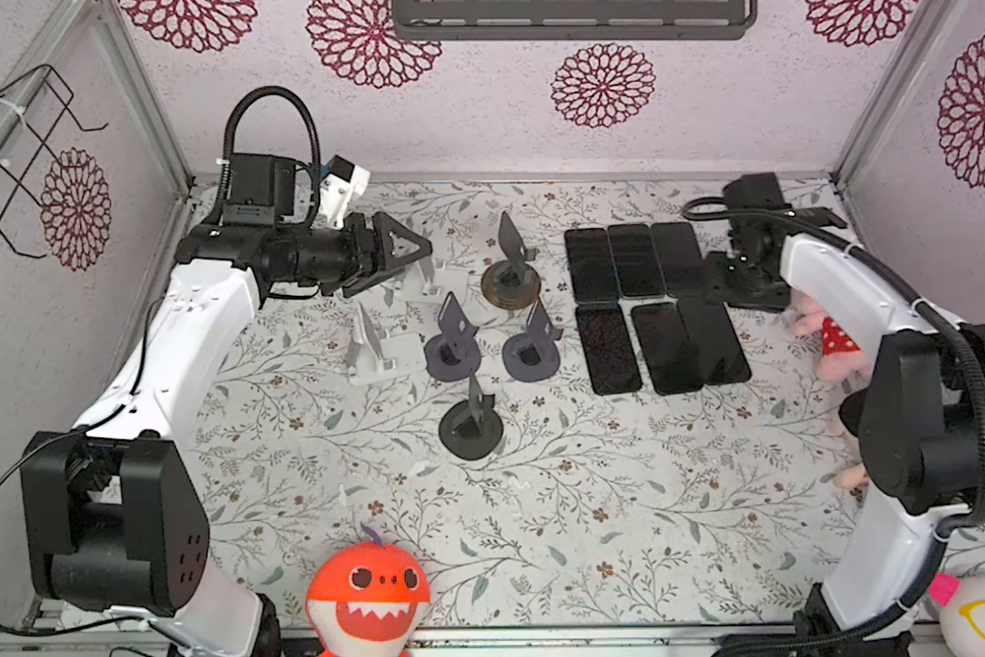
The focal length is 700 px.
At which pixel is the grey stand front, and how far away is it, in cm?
(461, 433), 92.3 cm
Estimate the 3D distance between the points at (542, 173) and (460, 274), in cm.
29.1
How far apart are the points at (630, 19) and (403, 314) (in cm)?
53.4
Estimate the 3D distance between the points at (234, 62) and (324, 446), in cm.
60.5
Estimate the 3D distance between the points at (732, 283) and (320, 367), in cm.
57.1
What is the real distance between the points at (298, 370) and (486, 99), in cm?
52.9
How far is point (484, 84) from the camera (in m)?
1.144
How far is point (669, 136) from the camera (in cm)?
123.0
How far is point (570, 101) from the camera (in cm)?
117.7
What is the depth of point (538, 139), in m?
1.237
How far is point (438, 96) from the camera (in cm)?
115.9
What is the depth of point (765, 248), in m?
0.715
